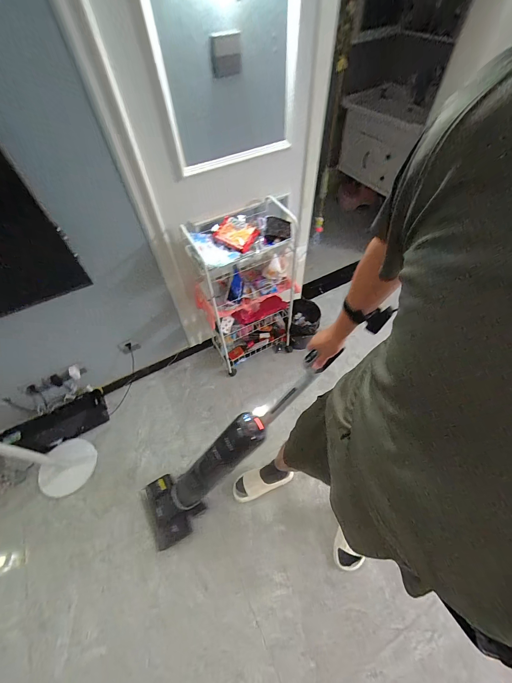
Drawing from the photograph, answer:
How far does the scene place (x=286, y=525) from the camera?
131.9cm

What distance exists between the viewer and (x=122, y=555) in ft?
4.127

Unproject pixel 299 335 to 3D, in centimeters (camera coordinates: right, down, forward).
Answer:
(26.8, -3.5, 171.9)

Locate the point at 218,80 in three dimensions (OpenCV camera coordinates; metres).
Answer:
(-0.113, -0.791, 0.850)

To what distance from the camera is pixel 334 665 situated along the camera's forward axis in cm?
106.8

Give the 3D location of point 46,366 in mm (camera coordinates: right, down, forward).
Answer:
(-1058, 126, 1416)

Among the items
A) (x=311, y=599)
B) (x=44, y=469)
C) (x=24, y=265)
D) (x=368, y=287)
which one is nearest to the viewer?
(x=368, y=287)

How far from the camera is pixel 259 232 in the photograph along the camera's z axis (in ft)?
3.875

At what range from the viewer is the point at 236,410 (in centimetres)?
167.6

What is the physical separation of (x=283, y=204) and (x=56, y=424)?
1618 millimetres

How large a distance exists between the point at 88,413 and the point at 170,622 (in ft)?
3.458

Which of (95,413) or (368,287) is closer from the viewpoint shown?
(368,287)

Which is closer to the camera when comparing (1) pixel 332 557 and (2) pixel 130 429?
(1) pixel 332 557

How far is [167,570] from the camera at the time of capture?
122.8 cm

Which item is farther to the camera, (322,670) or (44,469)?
(44,469)

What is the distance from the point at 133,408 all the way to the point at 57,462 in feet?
1.387

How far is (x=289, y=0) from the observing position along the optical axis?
2.438ft

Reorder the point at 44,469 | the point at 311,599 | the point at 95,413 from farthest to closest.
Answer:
the point at 95,413 → the point at 44,469 → the point at 311,599

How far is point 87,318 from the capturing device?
132.1 centimetres

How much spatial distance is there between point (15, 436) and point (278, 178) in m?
1.771

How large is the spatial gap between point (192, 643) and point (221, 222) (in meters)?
1.724

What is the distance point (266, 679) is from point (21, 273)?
69.46 inches

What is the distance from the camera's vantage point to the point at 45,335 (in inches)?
50.41
